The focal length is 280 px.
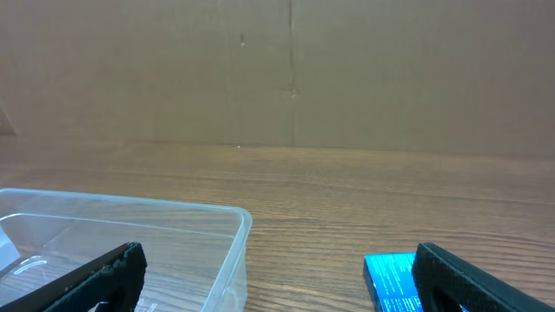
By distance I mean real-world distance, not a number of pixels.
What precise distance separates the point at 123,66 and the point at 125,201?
0.478 metres

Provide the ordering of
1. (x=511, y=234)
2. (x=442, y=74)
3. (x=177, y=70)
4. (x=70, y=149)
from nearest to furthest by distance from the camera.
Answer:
(x=511, y=234)
(x=442, y=74)
(x=177, y=70)
(x=70, y=149)

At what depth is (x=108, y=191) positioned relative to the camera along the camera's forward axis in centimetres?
50.3

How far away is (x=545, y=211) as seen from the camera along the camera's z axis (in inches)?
15.87

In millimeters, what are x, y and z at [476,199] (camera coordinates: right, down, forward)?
(307, 67, 436)

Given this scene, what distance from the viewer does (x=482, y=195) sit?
0.447 m

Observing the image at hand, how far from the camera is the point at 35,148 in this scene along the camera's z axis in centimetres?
72.1

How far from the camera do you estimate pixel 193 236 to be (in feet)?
0.964

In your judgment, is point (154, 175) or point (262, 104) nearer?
point (154, 175)

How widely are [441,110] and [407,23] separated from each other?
0.590 feet

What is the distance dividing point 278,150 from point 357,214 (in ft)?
0.873

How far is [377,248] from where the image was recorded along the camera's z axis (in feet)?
1.160

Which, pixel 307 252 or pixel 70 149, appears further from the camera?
pixel 70 149

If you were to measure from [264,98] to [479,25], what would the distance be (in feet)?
1.343

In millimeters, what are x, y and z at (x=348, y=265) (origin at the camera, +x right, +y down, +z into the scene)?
(83, 128, 331)

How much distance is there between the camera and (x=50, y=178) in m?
0.560

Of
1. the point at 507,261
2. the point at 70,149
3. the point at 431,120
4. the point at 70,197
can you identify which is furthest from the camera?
the point at 70,149

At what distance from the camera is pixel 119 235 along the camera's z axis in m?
0.312

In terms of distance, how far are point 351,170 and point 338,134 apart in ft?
0.359

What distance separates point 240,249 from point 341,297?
13.7cm

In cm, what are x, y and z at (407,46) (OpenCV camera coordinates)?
(23.8, -20.1, 51.5)

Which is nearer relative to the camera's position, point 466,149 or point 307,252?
point 307,252

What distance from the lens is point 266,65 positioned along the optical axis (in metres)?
0.581
